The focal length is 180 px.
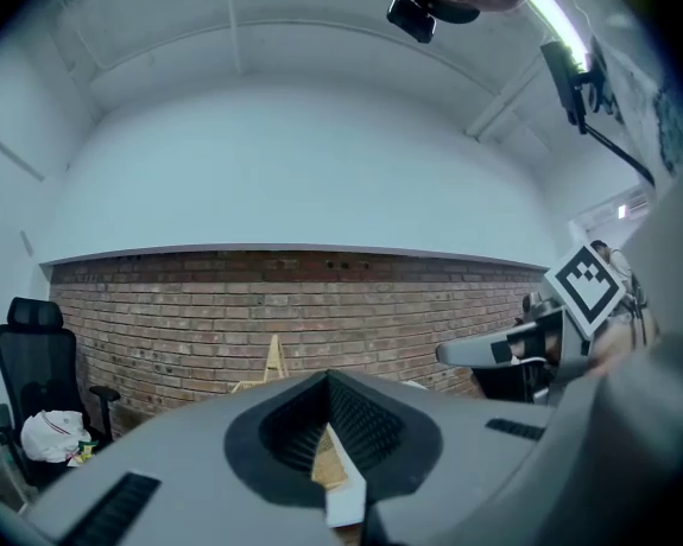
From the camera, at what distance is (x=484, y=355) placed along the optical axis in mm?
130

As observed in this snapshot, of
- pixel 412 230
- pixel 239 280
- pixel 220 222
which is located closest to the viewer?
pixel 220 222

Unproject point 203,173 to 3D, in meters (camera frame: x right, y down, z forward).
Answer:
(-0.677, -0.513, 0.694)

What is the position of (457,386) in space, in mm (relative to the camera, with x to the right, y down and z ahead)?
(759, 710, 929)

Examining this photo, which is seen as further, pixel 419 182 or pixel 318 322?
pixel 419 182

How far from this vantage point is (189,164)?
26.95 inches

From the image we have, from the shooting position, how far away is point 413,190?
98.3 cm

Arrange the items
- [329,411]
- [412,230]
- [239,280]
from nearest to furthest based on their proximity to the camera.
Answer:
[329,411]
[239,280]
[412,230]

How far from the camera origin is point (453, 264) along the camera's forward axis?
1.11 meters

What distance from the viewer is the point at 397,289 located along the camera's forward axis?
0.96 metres

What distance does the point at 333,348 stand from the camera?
0.80 m

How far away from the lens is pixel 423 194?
99.8 cm

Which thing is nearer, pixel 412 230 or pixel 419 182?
pixel 412 230

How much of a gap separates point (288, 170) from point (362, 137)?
566 mm

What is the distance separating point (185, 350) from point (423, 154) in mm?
1844

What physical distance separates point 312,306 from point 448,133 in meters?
1.92

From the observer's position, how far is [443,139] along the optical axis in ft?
4.15

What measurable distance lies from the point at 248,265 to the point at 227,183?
1.362ft

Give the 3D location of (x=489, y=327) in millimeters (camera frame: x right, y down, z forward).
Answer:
(1105, 382, 1105)

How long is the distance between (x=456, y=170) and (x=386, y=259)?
98.8 cm

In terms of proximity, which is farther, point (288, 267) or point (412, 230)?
point (412, 230)

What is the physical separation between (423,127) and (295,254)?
150.4cm

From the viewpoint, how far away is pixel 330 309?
0.84 m
